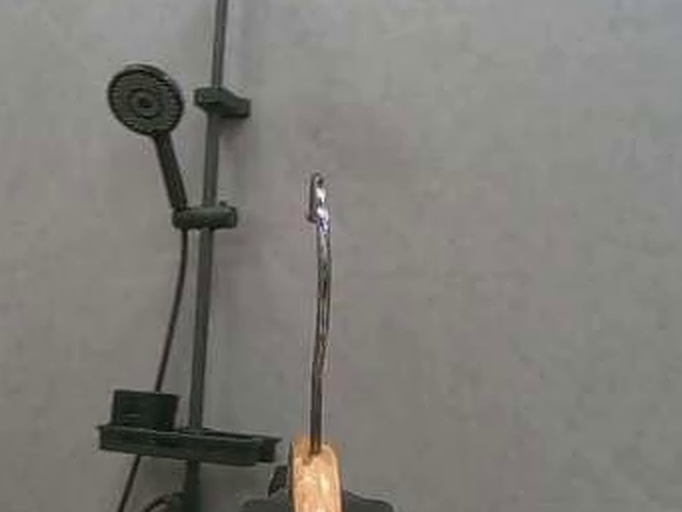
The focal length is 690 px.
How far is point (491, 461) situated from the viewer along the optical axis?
1.031 meters

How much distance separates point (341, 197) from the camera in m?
1.127

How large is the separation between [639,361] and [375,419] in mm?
392

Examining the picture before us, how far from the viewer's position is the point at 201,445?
3.447ft

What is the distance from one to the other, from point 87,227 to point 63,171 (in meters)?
0.133

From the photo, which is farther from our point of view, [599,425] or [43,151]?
[43,151]

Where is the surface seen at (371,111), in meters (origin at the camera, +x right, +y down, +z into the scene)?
(0.047, -0.237, 1.183)

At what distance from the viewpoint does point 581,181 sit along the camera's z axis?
3.500ft

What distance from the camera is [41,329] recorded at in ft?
4.288

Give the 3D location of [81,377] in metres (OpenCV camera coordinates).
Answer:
(-0.495, 0.230, 1.261)

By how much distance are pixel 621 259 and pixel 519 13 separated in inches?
16.33

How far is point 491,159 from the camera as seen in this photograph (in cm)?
111.1

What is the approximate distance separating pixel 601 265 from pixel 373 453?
44.2 centimetres

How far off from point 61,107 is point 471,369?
94.9 cm

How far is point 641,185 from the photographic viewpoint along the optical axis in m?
1.043

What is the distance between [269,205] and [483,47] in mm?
425

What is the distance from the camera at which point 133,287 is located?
1262 millimetres

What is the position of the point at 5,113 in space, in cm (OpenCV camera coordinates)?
(-70.2, -29.9, 141.7)

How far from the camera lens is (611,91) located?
1.078 metres

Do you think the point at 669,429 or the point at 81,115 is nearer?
the point at 669,429
